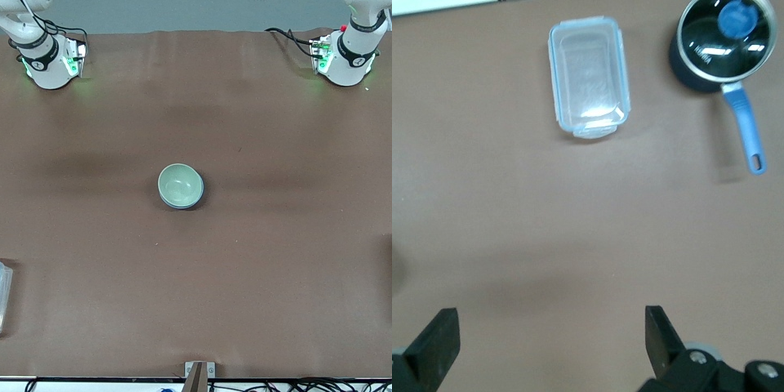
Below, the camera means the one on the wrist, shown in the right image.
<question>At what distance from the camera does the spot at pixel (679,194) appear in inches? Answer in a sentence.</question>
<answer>Looking through the camera, the spot at pixel (679,194) is about 26.0 inches away.</answer>
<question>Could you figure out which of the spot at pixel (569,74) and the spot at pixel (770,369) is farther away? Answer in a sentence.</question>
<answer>For the spot at pixel (569,74) versus the spot at pixel (770,369), the deeper object is the spot at pixel (569,74).</answer>
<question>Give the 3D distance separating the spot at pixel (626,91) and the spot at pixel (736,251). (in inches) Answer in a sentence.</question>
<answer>Between the spot at pixel (626,91) and the spot at pixel (736,251), the distance is 15.5 inches.</answer>
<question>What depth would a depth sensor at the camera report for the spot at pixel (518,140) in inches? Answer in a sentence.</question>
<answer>Along the camera's viewing axis, the spot at pixel (518,140) is 25.9 inches out.</answer>
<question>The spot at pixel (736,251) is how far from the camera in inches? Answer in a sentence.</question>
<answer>The distance from the camera to the spot at pixel (736,251) is 26.1 inches.</answer>
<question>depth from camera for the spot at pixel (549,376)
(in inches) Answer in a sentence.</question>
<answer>Looking through the camera, the spot at pixel (549,376) is about 26.7 inches away.</answer>
